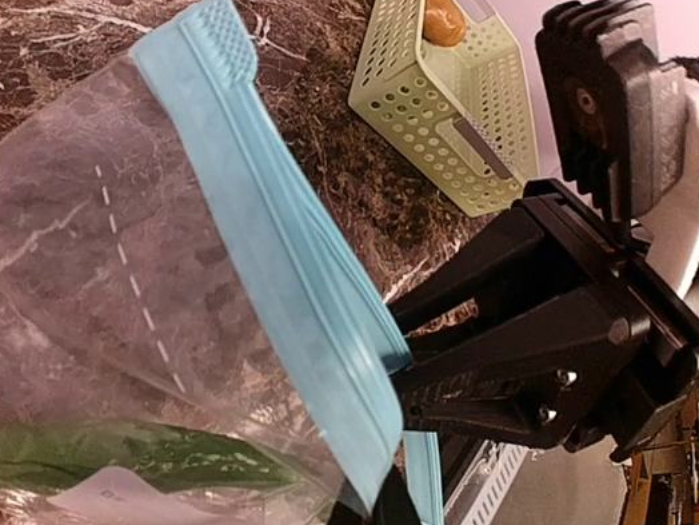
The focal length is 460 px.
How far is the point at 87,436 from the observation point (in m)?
0.17

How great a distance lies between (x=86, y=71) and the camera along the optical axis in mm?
206

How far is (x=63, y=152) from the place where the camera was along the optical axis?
19.1cm

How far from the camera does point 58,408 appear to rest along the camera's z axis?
0.17 metres

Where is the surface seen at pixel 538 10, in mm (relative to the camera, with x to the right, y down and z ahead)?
(284, -378, 575)

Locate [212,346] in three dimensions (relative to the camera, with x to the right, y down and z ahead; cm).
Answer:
(-7.1, 4.4, 22.7)

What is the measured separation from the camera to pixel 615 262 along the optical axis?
0.437 feet

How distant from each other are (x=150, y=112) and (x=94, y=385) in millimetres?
149

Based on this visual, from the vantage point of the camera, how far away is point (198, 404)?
214mm

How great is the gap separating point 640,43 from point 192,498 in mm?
244

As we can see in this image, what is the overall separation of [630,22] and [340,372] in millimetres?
101

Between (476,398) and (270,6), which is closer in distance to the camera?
(476,398)

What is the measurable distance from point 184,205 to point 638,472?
369.9 cm

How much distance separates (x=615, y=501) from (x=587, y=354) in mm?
799

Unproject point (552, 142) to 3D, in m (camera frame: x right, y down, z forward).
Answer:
(0.312, -0.182, 0.638)

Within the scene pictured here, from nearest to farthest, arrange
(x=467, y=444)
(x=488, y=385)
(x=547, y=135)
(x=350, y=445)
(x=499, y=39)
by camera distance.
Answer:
(x=350, y=445) → (x=488, y=385) → (x=467, y=444) → (x=499, y=39) → (x=547, y=135)

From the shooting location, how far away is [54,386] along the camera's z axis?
16.6cm

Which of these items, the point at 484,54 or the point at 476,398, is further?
the point at 484,54

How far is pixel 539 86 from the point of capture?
0.62m

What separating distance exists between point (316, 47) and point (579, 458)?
0.62 m

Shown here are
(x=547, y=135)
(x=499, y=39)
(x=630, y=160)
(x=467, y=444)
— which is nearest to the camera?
(x=630, y=160)

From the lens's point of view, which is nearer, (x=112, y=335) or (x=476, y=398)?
(x=476, y=398)

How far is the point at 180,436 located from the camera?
0.659ft
